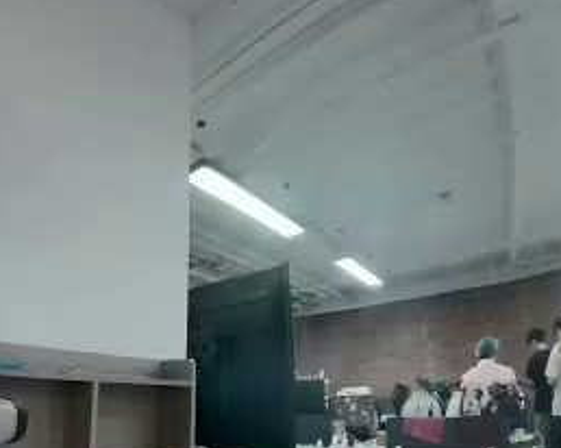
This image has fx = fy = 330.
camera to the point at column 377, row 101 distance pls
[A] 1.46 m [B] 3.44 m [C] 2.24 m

C

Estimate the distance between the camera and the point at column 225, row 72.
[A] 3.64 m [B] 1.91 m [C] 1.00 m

B

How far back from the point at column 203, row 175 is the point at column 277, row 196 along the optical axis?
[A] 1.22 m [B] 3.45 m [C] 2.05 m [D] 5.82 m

A

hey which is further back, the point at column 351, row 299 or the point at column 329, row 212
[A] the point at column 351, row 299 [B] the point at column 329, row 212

A

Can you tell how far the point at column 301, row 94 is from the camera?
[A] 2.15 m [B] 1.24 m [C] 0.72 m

A

